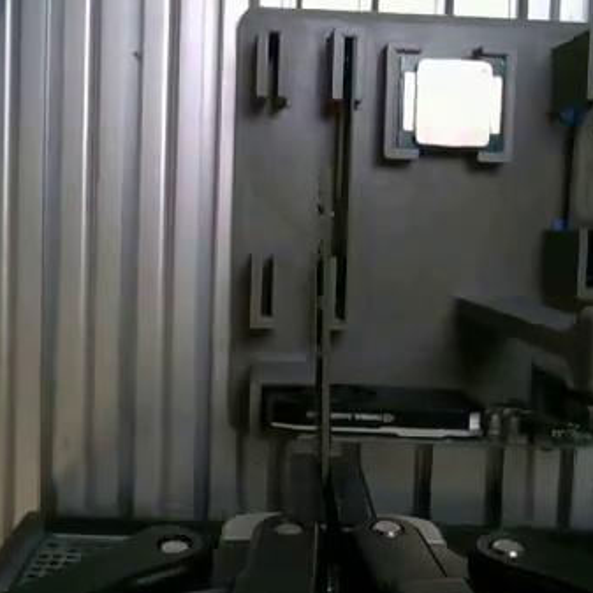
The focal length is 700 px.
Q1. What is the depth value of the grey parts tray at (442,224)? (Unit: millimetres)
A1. 357 millimetres

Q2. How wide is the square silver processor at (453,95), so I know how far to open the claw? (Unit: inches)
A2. 1.9 inches

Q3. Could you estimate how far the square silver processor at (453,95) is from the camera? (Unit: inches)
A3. 13.4 inches

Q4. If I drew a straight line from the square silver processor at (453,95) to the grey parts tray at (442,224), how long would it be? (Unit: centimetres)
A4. 6.4 centimetres

